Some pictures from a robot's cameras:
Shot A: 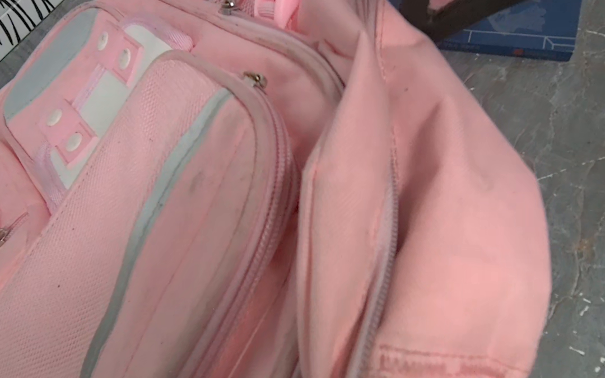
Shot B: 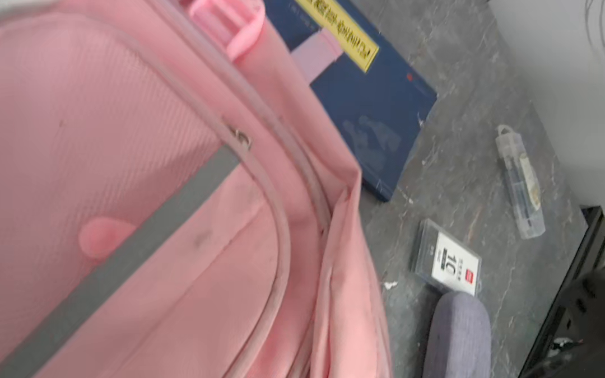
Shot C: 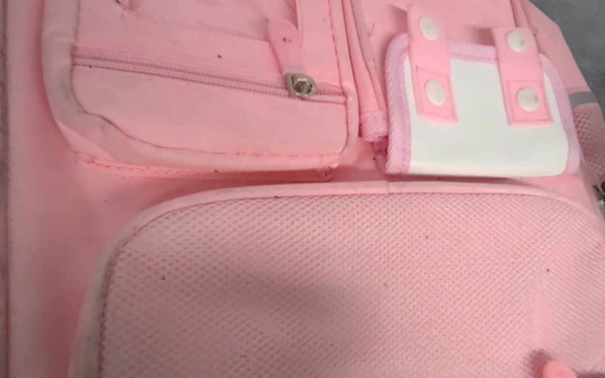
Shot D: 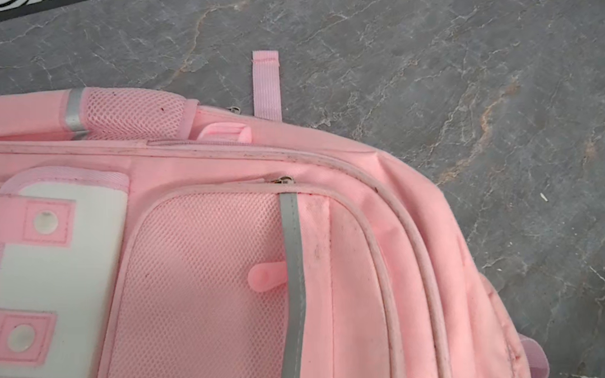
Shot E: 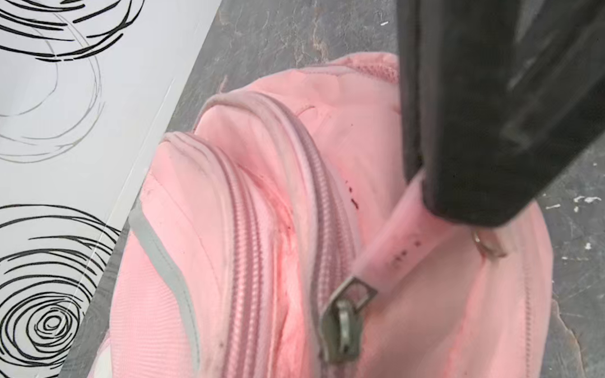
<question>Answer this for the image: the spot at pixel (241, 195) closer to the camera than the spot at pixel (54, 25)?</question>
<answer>Yes.</answer>
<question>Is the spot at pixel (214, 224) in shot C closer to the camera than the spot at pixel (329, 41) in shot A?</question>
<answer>Yes.</answer>
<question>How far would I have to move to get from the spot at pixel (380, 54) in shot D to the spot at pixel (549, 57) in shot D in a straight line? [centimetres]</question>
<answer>Roughly 20.3 cm.</answer>
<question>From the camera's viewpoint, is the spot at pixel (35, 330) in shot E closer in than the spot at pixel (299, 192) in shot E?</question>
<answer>No.</answer>
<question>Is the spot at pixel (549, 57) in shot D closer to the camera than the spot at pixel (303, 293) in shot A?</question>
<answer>No.</answer>
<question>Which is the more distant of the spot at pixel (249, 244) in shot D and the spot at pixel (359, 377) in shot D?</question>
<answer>The spot at pixel (249, 244) in shot D.</answer>
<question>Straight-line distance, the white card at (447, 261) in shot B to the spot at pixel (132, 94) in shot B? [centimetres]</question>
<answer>Roughly 31.1 cm.</answer>
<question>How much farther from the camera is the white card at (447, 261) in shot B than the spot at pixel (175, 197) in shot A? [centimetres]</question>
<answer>20.8 cm.</answer>
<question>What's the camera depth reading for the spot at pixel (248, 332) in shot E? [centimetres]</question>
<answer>Roughly 10.4 cm.</answer>
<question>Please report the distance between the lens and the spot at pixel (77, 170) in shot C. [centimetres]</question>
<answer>Roughly 13.1 cm.</answer>
